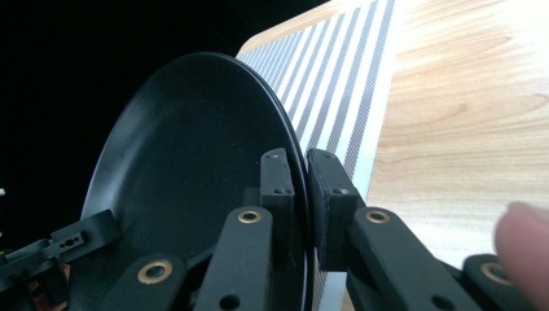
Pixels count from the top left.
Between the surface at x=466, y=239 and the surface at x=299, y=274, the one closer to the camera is the surface at x=299, y=274.
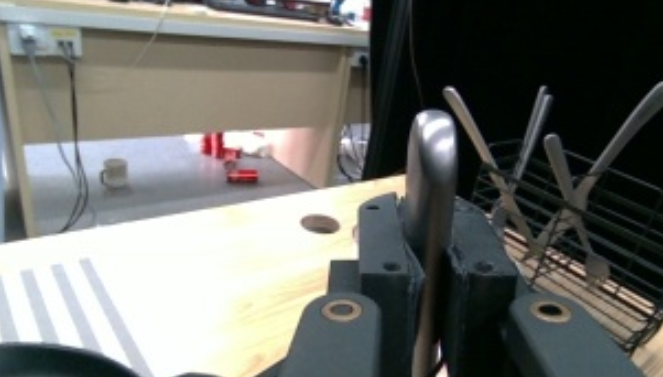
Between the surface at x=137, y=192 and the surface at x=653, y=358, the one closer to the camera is the surface at x=653, y=358.
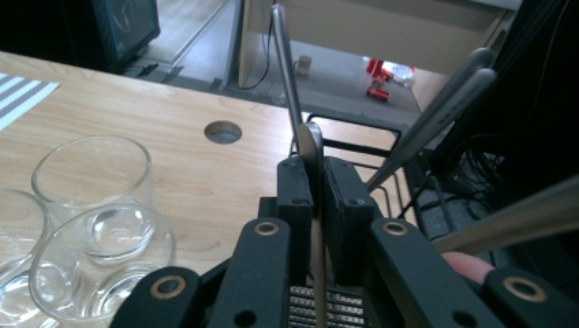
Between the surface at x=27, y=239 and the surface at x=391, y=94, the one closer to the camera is the surface at x=27, y=239.
